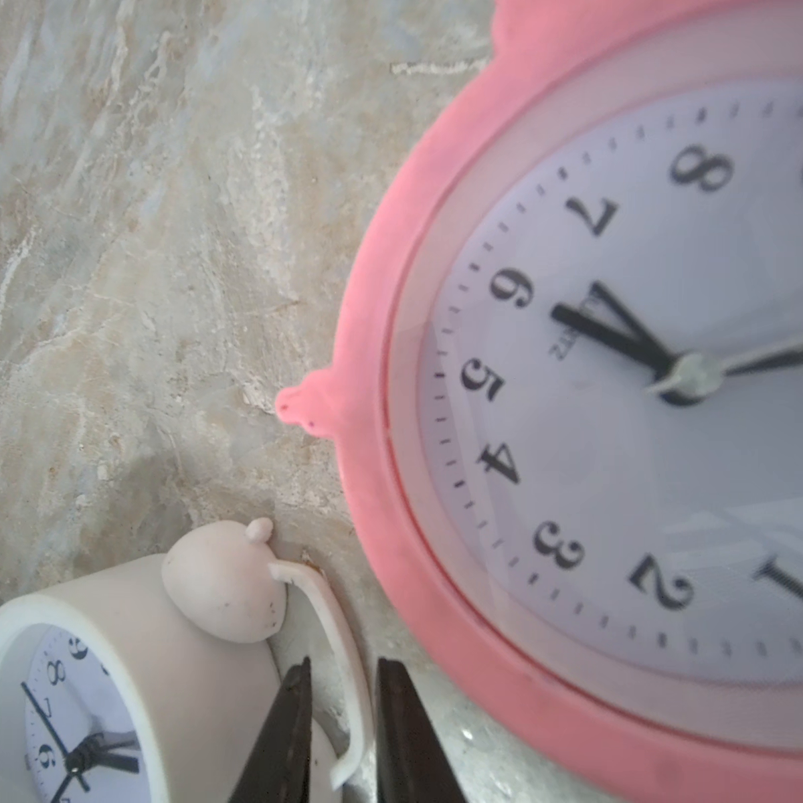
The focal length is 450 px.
Looking from the camera, where would a wedge on the white alarm clock @ (x=71, y=695) stop it from drifting sideways into the pink clock @ (x=696, y=417), right or left?
A: left
B: right
B
Sweeping a vertical line from the image's left edge toward its right, would it reach the white alarm clock @ (x=71, y=695) before the pink clock @ (x=696, y=417)?
A: yes
B: no
A
Would the camera flash's light be weaker by the time it reached the white alarm clock @ (x=71, y=695) than at the pink clock @ (x=696, y=417)?
A: yes
B: no
A
